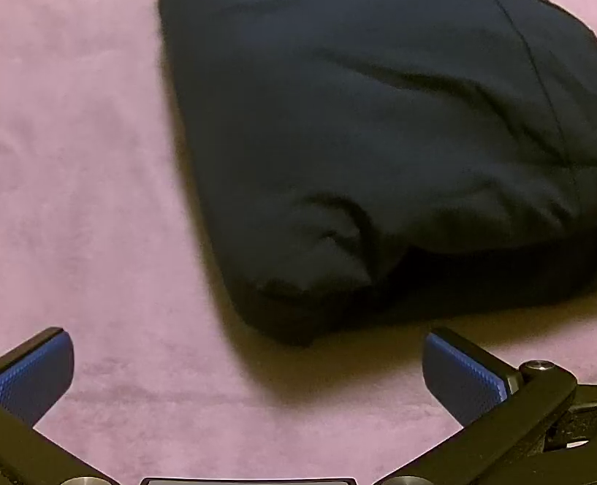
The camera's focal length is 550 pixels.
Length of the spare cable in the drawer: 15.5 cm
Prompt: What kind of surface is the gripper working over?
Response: It's a soft-looking pink surface, like a blanket.

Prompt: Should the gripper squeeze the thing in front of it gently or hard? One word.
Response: Gently

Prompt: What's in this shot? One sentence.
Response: A dark, folded-looking fabric item lies on a pink surface, with two blue-padded gripper fingers at the bottom of the view.

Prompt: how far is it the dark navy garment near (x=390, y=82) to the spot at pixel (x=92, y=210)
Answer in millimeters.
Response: 179 mm

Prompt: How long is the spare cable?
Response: The spare cable is 15.5 cm long.

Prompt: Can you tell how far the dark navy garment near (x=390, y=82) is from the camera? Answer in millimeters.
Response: 219 mm

